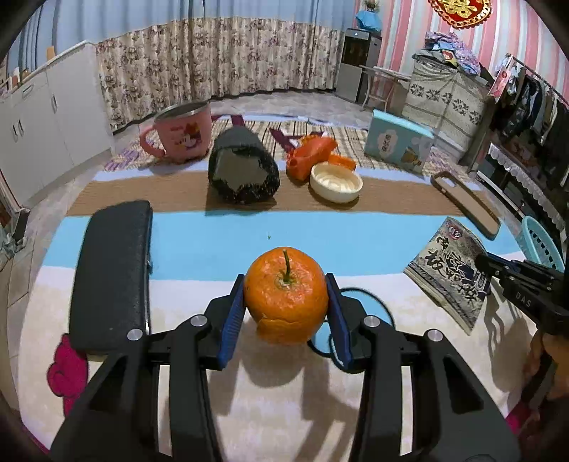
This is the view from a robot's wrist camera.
**Question:** The orange peel at column 286, row 295 or pixel column 325, row 265, which one's closer?
**Answer:** The orange peel at column 286, row 295.

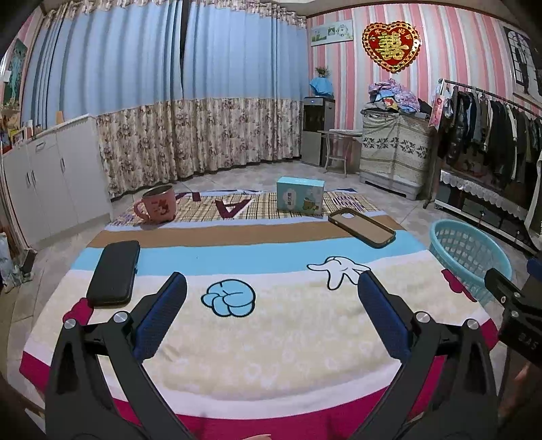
**Question:** The light-blue box at column 300, row 195 or the cartoon blanket at column 271, row 325, which one's closer?
**Answer:** The cartoon blanket.

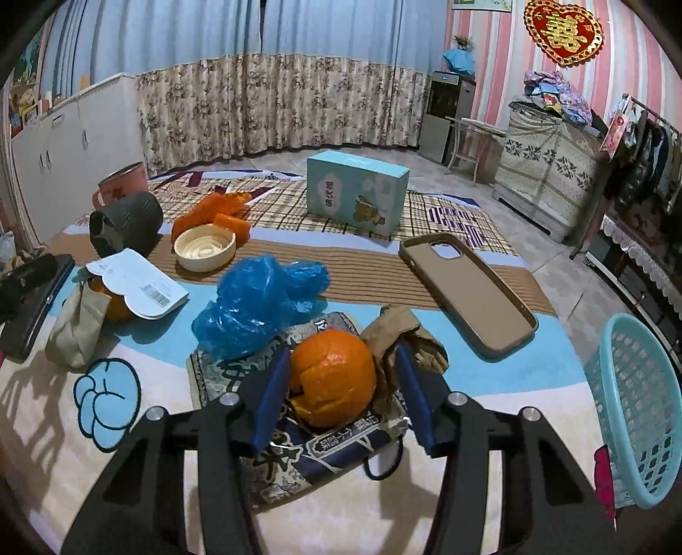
**Question:** Pixel column 189, row 87 or the cream lid at column 204, row 247, which one's closer?
**Answer:** The cream lid at column 204, row 247.

